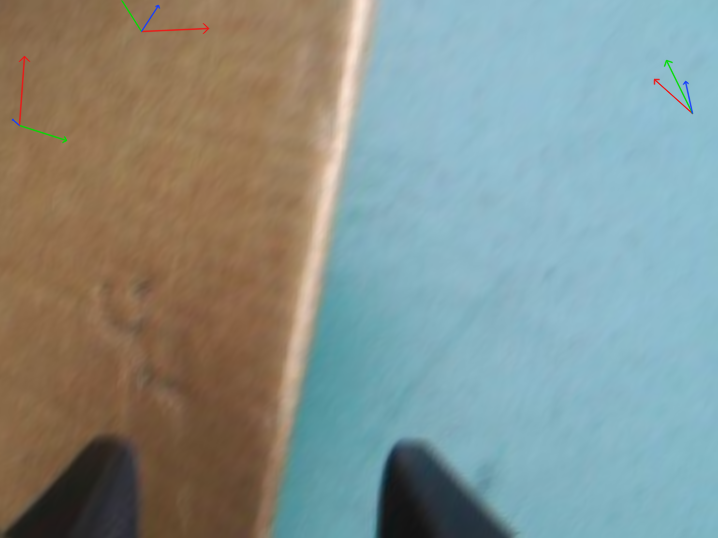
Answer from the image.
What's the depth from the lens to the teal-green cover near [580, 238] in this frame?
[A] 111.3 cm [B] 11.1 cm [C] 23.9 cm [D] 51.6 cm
C
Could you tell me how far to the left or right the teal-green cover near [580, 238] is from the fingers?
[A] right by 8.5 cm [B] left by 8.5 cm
A
